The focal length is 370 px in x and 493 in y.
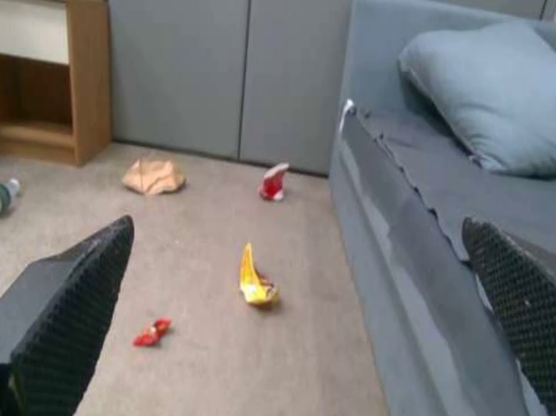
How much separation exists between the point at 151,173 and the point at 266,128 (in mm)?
565

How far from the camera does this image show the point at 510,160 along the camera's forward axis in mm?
749

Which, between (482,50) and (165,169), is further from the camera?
(165,169)

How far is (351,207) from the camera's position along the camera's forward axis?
102.3cm

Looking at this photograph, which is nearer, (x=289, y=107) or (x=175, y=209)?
(x=175, y=209)

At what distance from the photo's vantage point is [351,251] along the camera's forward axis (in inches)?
39.38

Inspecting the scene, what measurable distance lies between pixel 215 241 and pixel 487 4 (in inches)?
49.39

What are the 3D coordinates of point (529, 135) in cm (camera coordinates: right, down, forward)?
(49.6, -10.7, 75.1)

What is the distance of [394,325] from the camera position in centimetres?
65.5

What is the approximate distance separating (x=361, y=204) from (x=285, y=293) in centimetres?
25.0

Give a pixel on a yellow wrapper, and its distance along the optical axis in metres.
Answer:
(255,279), 0.902 metres

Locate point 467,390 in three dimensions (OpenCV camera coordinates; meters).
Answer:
(0.203, 0.147, 0.400)

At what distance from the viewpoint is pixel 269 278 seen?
963 millimetres

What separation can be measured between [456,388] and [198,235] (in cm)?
80.0

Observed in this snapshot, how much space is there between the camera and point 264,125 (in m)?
1.693

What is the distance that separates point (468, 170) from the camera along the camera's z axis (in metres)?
0.703

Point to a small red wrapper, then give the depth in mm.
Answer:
(153, 332), 711 mm

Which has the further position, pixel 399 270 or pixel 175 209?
pixel 175 209

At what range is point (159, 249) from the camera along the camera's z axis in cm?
98.8
